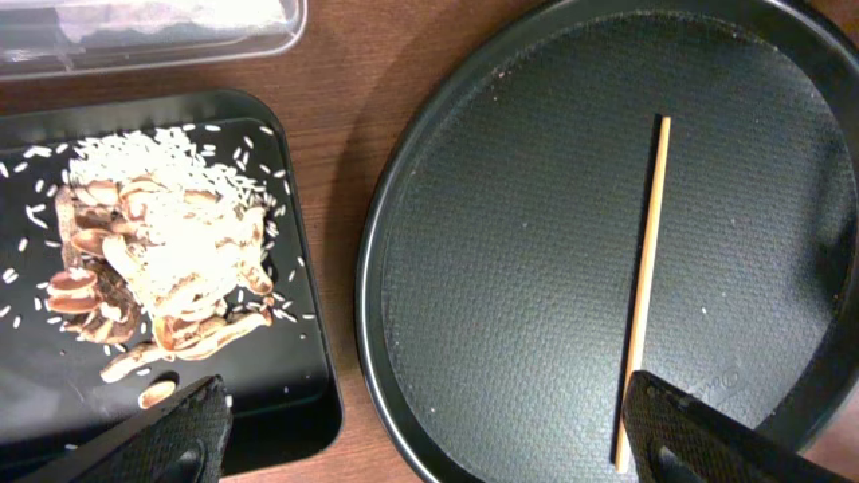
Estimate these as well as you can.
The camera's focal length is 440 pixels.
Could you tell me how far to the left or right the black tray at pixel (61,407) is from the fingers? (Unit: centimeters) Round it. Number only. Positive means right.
-20

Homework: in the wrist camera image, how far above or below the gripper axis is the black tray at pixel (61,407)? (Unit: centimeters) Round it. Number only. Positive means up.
-11

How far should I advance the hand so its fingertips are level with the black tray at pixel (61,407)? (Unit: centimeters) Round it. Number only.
10

